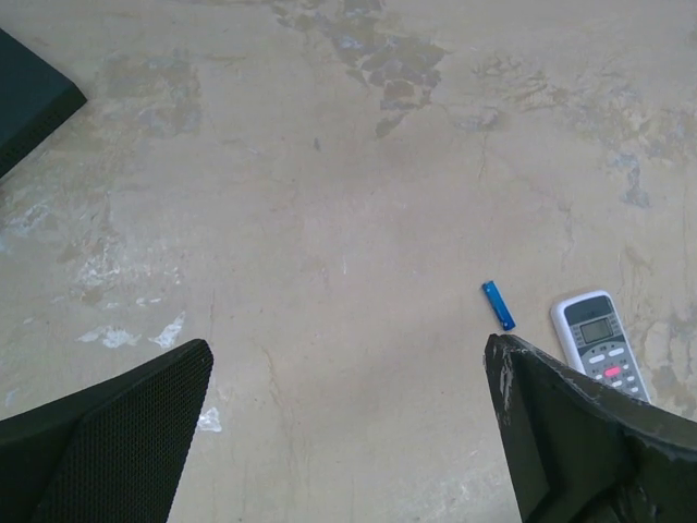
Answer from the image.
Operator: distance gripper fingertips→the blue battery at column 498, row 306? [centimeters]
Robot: 25.9
